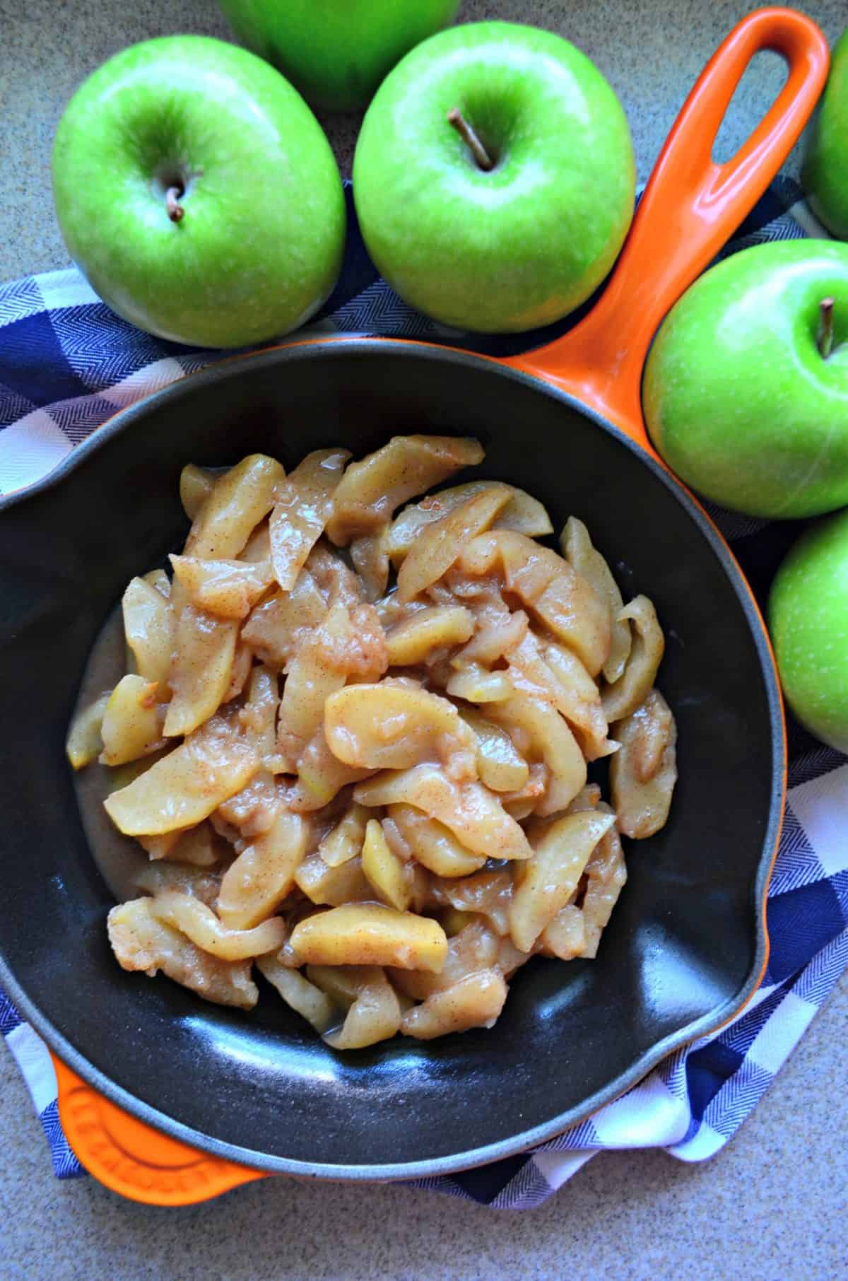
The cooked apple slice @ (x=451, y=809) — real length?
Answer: 4.8 cm
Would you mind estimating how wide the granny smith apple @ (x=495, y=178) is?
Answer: 7.3 cm
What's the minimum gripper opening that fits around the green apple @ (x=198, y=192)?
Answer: 8.3 cm
